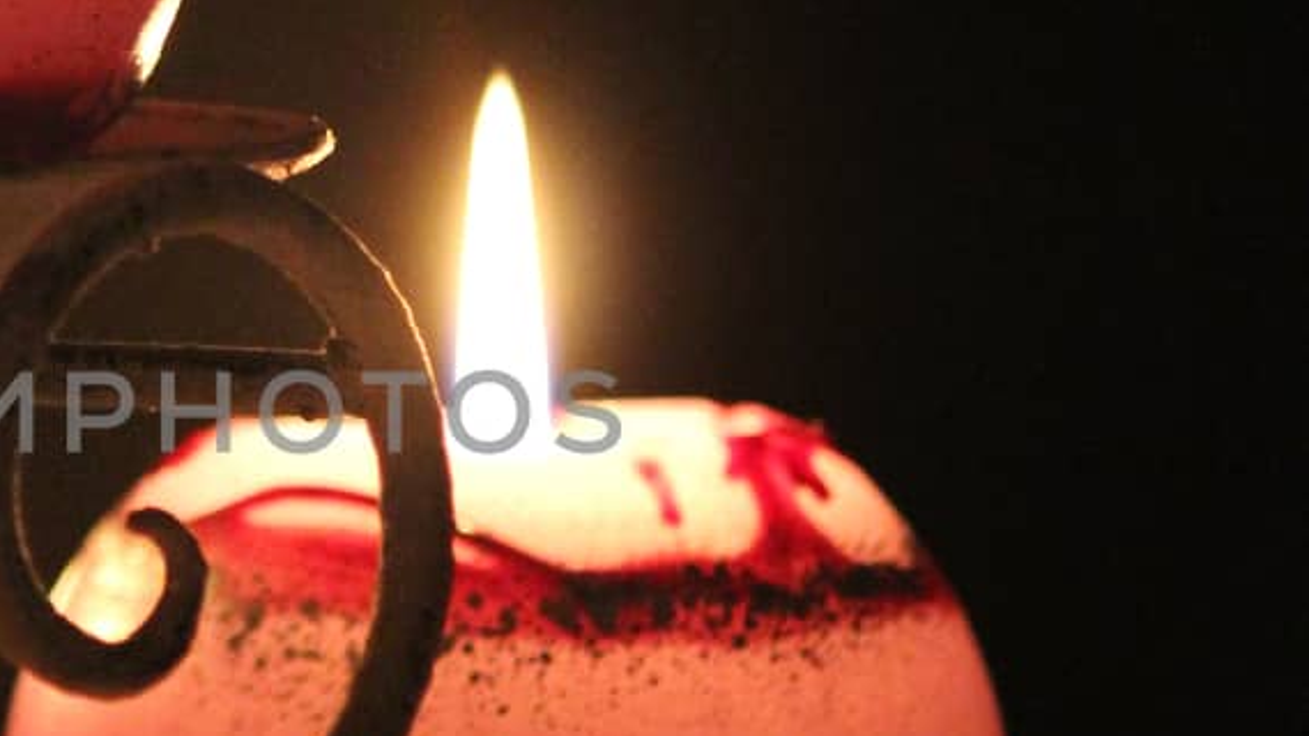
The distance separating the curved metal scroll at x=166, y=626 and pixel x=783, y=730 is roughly 2.7 inches.
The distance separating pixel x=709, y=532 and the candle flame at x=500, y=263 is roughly 1.9 inches.
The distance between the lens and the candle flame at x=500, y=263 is 20.9 inches.
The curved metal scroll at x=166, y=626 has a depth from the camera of 17.2 inches.
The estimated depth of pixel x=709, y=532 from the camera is 19.3 inches.
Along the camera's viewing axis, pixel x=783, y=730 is 19.0 inches out.
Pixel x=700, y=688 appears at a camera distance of 19.0 inches.
